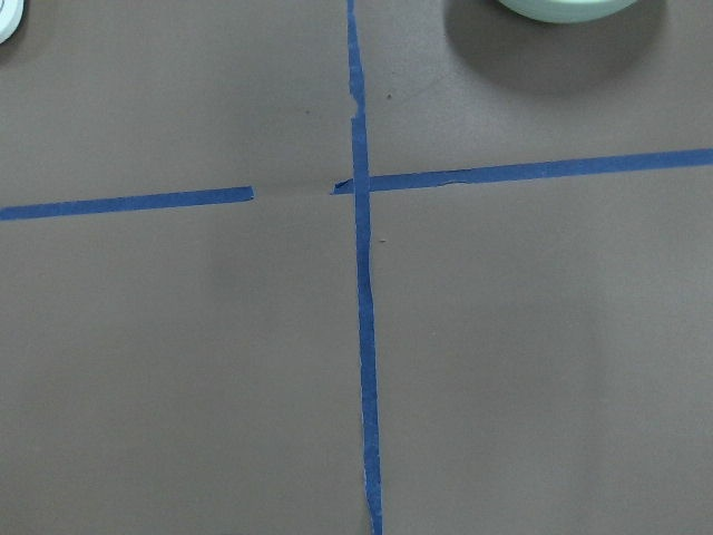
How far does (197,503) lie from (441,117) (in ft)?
0.95

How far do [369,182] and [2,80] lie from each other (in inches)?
11.11

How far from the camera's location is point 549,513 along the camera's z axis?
0.30m

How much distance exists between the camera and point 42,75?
37.0cm

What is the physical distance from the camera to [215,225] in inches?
13.46

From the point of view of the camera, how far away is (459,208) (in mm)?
323

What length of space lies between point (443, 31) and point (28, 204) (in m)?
0.31

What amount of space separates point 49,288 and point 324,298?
0.19m

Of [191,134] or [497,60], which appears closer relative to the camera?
[497,60]

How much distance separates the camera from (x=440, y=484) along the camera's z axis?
0.31 metres

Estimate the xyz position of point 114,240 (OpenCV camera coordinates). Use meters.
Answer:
(-0.166, -0.017, 0.350)

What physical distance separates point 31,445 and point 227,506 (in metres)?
0.14

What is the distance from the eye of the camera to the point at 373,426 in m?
0.32

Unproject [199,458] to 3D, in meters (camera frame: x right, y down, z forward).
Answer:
(-0.100, 0.123, 0.328)

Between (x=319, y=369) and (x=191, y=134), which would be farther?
(x=191, y=134)

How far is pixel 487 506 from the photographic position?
0.30 metres

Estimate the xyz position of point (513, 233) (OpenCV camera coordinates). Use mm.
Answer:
(95, -20, 317)

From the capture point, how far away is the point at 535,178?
0.32 meters

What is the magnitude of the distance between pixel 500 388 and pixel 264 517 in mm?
166

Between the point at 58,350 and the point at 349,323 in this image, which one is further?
the point at 58,350

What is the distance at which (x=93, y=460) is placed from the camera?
336mm
